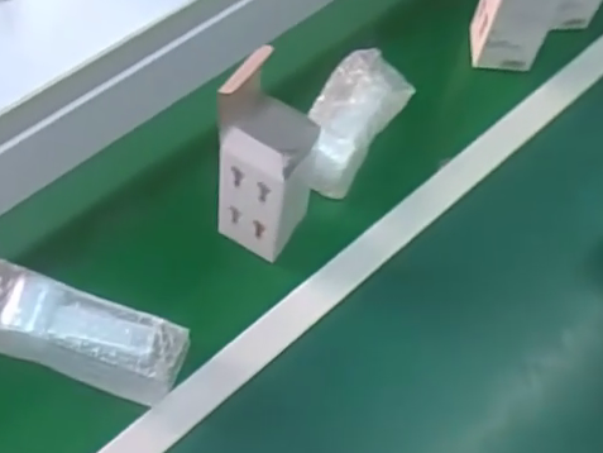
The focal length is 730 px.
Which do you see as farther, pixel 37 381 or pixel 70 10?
pixel 37 381

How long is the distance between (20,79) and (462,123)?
0.831 m

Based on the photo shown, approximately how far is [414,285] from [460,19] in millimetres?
404

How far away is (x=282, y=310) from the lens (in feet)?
2.516

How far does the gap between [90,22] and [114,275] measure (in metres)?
0.516

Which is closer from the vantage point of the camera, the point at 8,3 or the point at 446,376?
the point at 8,3

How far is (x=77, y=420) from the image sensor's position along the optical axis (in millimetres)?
707

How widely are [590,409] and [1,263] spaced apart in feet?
2.018

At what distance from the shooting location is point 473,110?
1.048m

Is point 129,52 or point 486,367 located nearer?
point 129,52

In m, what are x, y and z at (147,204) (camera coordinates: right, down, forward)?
(-0.171, -0.025, 0.806)

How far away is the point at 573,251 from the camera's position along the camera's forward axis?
2.803 feet

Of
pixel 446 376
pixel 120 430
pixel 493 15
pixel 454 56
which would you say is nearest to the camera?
pixel 120 430

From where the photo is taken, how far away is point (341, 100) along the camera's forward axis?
854 mm

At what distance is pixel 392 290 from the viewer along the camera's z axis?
0.801 metres

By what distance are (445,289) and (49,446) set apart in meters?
0.441

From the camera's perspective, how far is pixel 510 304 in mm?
821

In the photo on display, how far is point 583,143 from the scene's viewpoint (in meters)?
0.964

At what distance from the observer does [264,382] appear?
2.418 feet

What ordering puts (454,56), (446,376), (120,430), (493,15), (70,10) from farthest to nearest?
1. (454,56)
2. (493,15)
3. (446,376)
4. (120,430)
5. (70,10)

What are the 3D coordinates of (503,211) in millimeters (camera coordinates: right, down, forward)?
(231, -17, 851)

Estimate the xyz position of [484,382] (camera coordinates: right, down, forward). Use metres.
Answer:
(0.193, 0.165, 0.786)

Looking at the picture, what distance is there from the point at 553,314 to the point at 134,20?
638 millimetres
